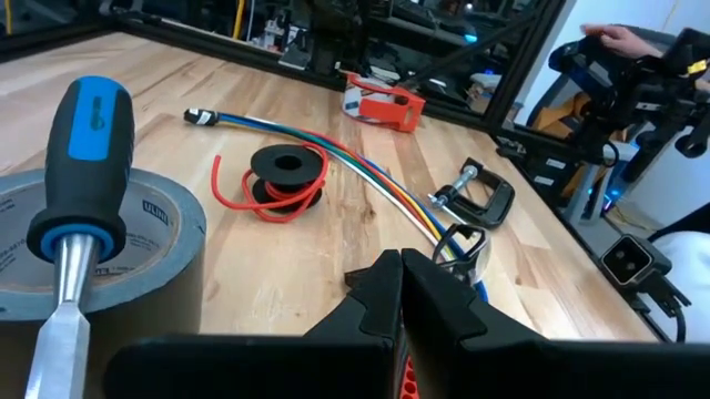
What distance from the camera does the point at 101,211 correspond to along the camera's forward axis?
0.484 ft

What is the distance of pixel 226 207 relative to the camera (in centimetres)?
32.0

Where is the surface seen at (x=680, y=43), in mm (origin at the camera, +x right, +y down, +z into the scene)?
(588, -291, 651)

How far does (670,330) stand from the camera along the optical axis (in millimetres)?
346

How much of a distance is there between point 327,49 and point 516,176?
16.16 inches

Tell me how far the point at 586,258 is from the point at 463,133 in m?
0.349

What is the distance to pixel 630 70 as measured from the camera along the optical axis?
705 mm

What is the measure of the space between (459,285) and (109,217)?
0.145 meters

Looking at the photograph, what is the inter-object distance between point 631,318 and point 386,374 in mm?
430

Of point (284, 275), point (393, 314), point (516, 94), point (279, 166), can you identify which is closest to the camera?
point (393, 314)

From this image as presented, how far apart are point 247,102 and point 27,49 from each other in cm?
27.3

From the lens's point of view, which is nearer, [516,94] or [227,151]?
[227,151]

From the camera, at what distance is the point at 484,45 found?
66.8 cm

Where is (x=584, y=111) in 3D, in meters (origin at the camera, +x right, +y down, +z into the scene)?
(0.509, -0.207, 0.804)

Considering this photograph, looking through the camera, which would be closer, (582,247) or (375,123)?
(582,247)

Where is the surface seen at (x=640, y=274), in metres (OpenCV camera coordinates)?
(0.293, 0.074, 0.369)

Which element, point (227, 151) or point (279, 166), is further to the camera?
point (227, 151)

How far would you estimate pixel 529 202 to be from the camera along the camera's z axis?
20.57 inches

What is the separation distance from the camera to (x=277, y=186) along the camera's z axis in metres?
0.323

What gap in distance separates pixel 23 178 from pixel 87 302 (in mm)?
91

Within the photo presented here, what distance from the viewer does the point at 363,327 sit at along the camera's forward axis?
0.200 ft

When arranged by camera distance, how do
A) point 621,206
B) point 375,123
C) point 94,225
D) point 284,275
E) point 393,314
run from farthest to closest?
point 621,206 > point 375,123 > point 284,275 > point 94,225 > point 393,314

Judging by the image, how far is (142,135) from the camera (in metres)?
0.378
